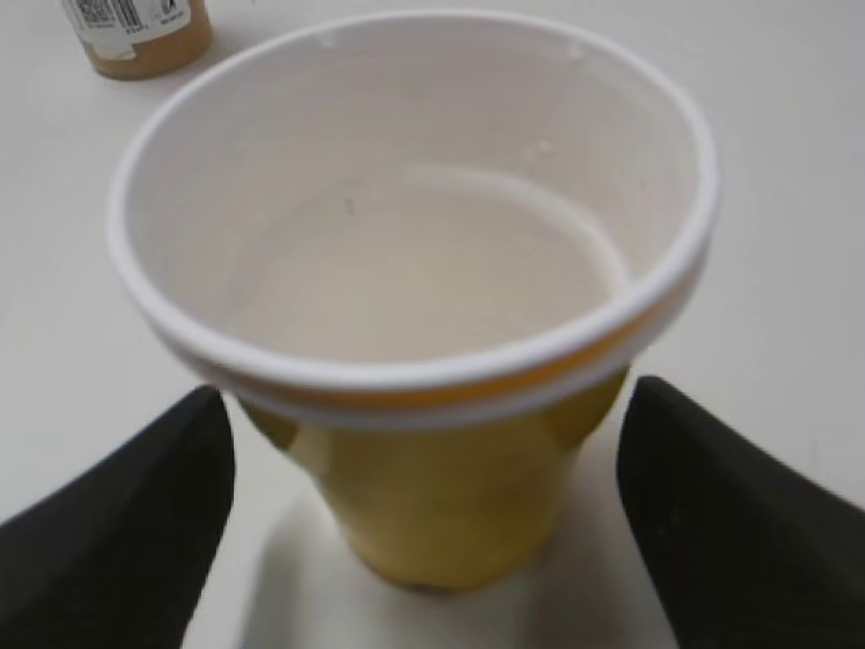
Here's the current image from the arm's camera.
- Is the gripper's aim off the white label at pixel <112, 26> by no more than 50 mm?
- no
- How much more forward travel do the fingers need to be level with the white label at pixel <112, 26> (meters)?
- 0.169 m
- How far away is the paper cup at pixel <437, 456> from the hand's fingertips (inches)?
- 2.0 in
